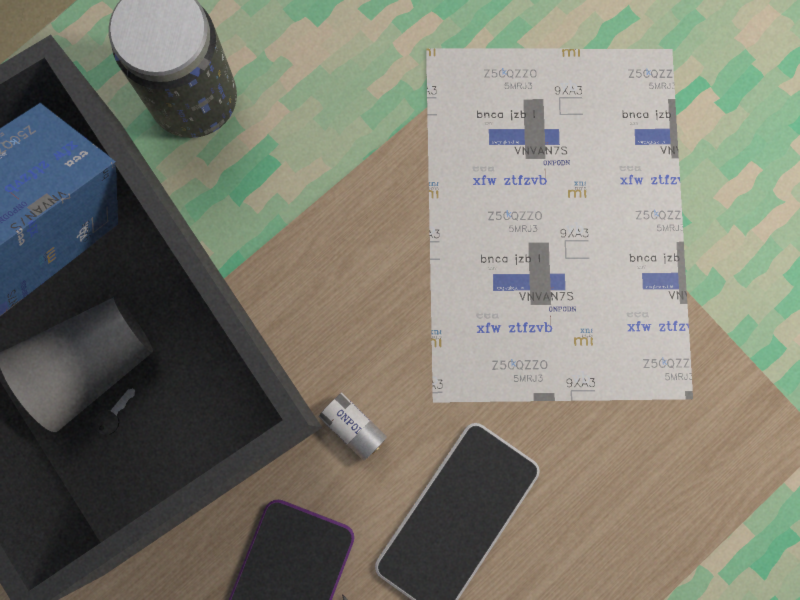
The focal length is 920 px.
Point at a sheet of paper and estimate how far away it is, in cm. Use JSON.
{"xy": [556, 226], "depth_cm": 75.8}
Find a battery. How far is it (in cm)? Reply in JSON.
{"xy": [352, 426], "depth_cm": 70.3}
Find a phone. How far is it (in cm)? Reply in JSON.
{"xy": [457, 517], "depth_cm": 71.3}
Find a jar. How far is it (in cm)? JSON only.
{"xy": [174, 64], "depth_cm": 63.1}
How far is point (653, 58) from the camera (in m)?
0.78
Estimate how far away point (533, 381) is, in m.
0.74
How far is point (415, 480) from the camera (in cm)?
72.4
